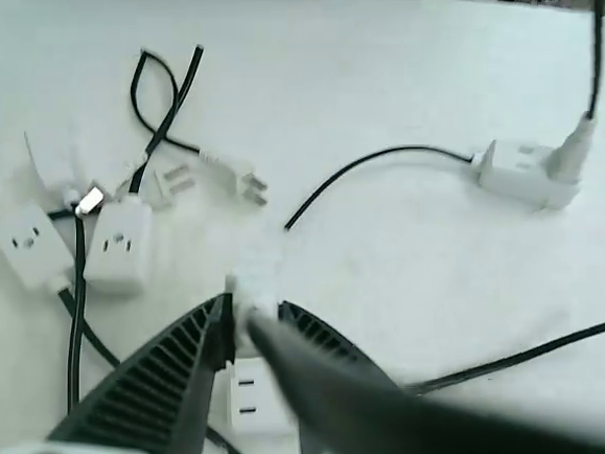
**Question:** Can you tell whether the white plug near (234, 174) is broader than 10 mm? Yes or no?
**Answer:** yes

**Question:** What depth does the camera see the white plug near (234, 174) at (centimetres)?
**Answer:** Depth: 29.4 cm.

